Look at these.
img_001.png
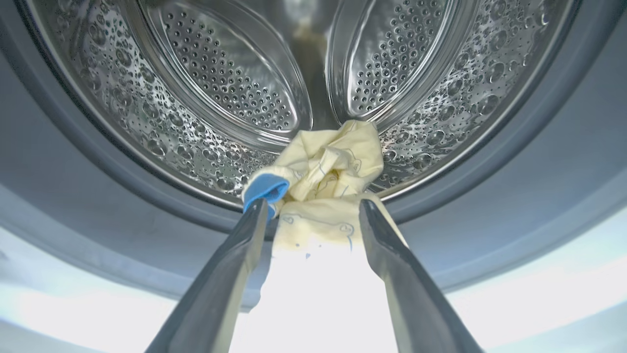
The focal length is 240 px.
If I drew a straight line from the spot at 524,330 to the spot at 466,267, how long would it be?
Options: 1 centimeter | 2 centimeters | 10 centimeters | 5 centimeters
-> 10 centimeters
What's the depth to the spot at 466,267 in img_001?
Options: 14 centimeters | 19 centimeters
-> 14 centimeters
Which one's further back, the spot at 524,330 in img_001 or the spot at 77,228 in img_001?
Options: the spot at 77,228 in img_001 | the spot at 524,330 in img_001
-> the spot at 524,330 in img_001
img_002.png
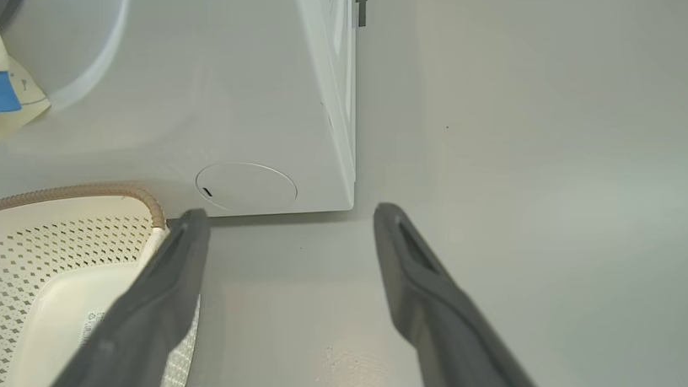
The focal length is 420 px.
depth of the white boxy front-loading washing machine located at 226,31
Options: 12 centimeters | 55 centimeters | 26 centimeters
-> 26 centimeters
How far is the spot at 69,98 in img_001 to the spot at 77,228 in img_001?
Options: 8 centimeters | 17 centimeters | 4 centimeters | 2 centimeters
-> 8 centimeters
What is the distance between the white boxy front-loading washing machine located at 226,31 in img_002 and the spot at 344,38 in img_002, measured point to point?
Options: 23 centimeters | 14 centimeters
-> 23 centimeters
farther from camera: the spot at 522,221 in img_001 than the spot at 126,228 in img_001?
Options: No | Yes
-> No
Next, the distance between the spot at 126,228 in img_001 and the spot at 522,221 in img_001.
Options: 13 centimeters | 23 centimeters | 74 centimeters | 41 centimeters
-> 23 centimeters
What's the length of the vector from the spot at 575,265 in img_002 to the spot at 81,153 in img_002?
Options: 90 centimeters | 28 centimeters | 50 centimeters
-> 50 centimeters
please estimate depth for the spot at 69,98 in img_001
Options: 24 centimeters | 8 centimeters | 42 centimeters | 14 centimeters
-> 14 centimeters
